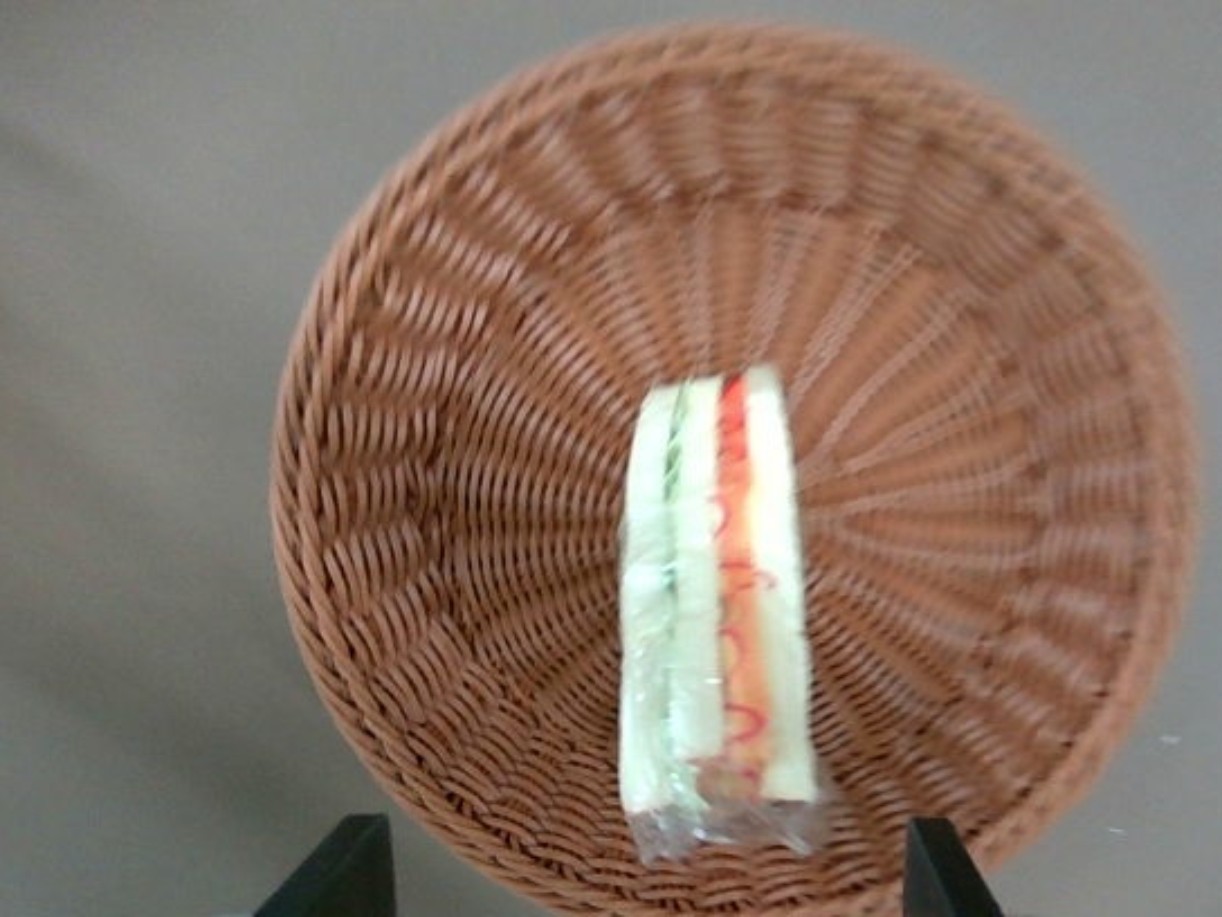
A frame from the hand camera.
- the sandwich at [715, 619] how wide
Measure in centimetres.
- Looks like 5.0 centimetres.
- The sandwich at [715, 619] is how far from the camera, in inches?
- It's about 9.1 inches away.
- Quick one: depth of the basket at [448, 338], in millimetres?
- Roughly 297 millimetres.
